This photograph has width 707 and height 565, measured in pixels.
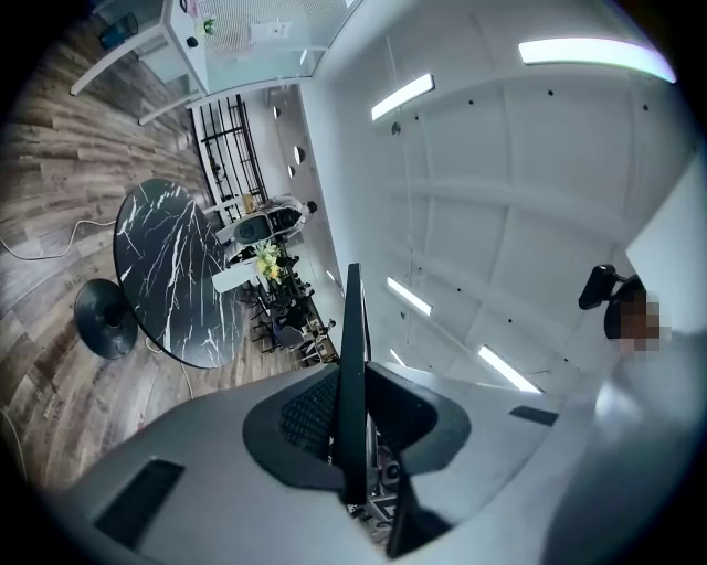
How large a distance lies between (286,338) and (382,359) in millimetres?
5613

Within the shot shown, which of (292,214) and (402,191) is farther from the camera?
(402,191)

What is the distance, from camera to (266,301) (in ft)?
9.479

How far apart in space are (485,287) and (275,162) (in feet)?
30.301

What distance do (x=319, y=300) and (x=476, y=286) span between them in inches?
311.21

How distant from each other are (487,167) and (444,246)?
158.5 cm

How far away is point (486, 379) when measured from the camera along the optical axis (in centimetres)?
259.8

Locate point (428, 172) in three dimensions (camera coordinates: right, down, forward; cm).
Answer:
(140.3, -200.8, 259.4)

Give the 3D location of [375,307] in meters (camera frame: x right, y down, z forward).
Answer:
(0.787, 0.889, 5.584)

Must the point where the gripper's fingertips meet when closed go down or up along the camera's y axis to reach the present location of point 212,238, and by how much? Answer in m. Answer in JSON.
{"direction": "up", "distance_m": 0.296}

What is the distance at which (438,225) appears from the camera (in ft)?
9.595

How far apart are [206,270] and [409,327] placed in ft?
16.291

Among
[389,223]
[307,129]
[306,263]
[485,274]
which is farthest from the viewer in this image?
[306,263]

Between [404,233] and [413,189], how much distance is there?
106.1 centimetres

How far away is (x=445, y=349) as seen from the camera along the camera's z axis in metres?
3.575

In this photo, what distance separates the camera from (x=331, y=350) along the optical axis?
6.885 m

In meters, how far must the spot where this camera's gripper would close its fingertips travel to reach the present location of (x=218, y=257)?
1.044

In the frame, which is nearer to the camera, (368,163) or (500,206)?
(500,206)

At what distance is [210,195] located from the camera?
2.379 metres

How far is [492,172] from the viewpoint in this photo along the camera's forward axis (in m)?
1.638

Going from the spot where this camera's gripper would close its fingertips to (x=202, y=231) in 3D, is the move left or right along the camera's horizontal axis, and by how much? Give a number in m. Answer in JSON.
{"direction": "left", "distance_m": 0.778}

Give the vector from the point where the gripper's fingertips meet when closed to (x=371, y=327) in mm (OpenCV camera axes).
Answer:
(721, 1642, 5863)

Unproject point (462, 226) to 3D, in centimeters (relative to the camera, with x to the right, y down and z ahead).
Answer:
(188.0, -93.2, 246.1)

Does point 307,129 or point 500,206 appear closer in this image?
point 500,206

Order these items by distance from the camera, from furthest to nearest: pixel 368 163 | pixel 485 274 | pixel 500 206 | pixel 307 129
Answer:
pixel 368 163 > pixel 307 129 > pixel 485 274 > pixel 500 206

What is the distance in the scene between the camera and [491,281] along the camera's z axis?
2254mm

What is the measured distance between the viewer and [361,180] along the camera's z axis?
3.561 meters
